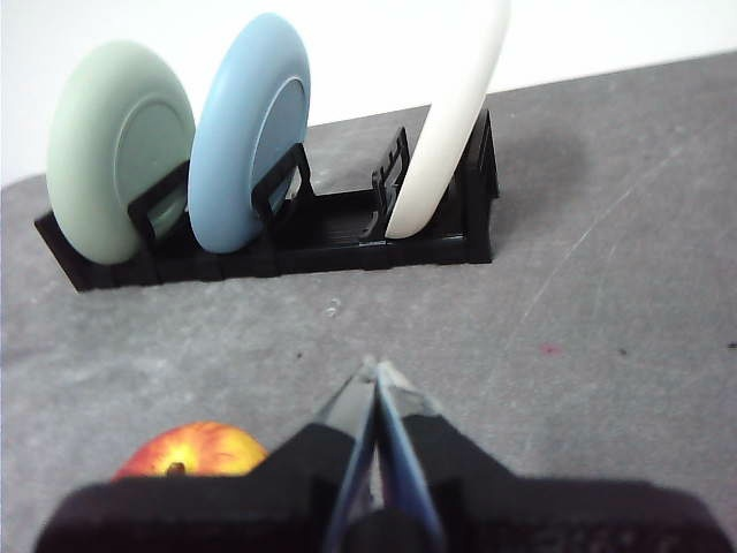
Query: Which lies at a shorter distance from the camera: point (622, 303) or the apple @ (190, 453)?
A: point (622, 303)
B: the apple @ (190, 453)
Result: B
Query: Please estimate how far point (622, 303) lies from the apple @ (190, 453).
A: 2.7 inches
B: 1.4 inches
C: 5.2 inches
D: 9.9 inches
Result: D
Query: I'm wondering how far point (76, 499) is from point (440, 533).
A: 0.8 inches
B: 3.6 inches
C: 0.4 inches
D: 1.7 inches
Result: D
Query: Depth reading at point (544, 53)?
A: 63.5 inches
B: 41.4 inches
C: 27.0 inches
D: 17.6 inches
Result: C
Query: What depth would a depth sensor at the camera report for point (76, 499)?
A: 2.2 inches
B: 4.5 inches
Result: A
